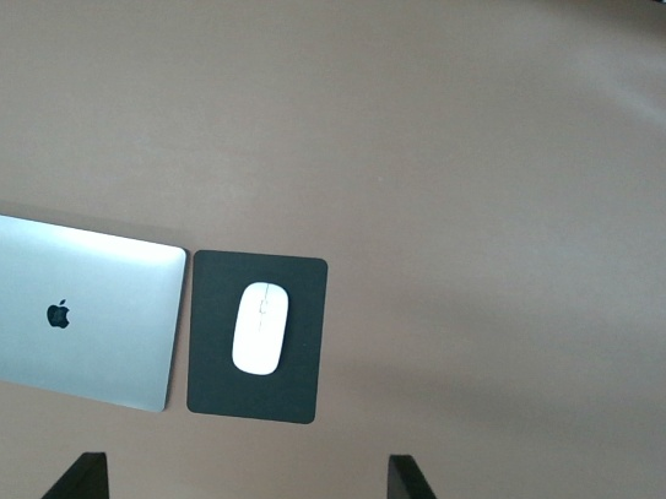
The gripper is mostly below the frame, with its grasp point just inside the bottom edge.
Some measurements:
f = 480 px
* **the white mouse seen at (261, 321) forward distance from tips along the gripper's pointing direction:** 15.8 inches.
